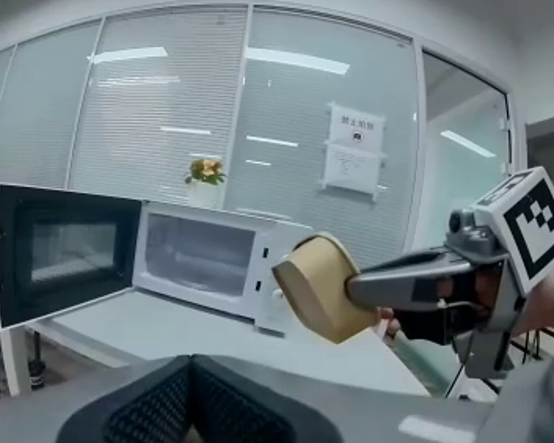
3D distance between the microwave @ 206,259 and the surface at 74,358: 48.7 inches
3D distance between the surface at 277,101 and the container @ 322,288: 53.6 inches
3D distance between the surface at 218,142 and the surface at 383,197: 39.4 inches
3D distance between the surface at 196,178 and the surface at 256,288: 13.4 inches
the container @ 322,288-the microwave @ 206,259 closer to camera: the container
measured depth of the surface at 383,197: 56.5 inches
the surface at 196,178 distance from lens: 24.9 inches
